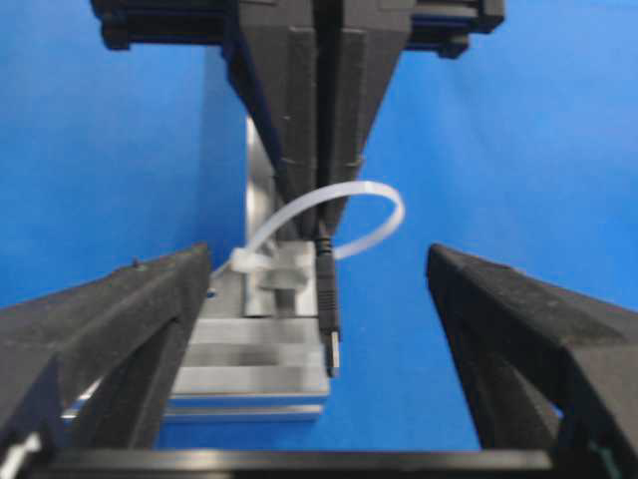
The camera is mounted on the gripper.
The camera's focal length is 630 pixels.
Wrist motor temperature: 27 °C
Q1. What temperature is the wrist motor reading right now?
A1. The wrist motor is reading 27 °C.

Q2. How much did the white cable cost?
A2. Can't tell from a photo.

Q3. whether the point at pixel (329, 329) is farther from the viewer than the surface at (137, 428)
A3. Yes.

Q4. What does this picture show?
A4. A black gripper holds a thin dark stick-like piece beside a pale grey block with a looping white cable, all against a blue background.

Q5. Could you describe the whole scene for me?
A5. Dark gripper fingers reach in from the top, with a slim black piece that has a lighter tip between them. Next to it are pale grey blocky parts and a curved white cable over a blue surface. Two more dark fingers come in from the lower left and lower right.

